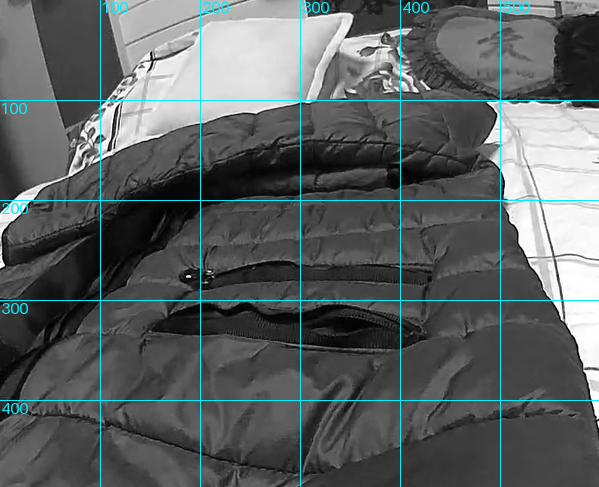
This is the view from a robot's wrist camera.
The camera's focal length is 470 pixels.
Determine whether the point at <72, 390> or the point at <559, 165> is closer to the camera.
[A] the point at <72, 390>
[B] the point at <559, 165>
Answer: A
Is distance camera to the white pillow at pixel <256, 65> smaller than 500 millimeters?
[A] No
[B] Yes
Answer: A
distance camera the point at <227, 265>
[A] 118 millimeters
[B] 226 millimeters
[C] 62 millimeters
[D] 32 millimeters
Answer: B
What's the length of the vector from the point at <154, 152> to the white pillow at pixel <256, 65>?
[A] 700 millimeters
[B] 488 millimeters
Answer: A
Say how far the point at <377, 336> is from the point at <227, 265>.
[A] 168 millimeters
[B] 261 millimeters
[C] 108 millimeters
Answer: C
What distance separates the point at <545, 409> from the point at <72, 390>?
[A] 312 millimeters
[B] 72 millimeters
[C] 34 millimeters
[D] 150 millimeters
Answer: D
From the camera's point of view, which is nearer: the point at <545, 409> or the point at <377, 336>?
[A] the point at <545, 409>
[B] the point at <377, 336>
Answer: A
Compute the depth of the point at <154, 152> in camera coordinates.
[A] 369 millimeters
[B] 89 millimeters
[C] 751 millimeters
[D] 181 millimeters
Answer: A
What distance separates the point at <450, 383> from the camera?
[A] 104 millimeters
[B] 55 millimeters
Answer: A
